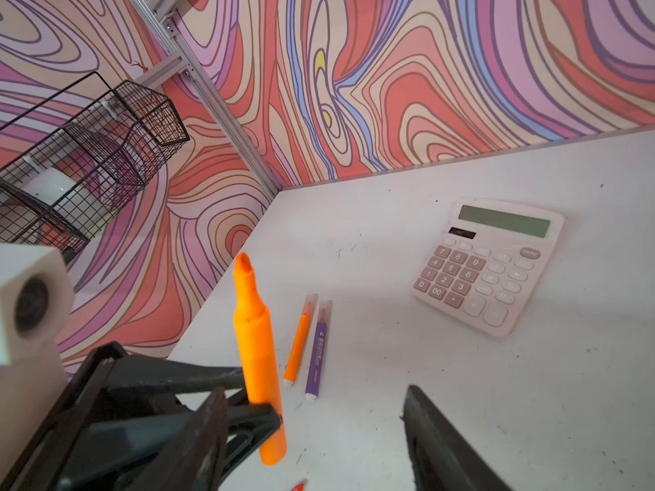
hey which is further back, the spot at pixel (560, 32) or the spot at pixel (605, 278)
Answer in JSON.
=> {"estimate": "spot at pixel (560, 32)"}
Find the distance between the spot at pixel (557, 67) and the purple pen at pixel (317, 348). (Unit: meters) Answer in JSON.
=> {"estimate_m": 0.495}
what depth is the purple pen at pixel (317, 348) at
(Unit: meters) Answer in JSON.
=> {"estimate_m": 0.382}
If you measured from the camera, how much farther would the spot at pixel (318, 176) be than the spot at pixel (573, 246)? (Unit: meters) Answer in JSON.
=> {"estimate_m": 0.413}
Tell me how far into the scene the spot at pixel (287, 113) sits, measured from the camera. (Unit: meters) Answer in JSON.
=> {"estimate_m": 0.639}
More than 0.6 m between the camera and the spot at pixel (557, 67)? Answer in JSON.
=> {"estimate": false}
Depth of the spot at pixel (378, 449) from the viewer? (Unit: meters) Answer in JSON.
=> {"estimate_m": 0.285}
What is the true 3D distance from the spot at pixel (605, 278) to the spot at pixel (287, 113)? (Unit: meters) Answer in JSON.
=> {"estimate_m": 0.601}
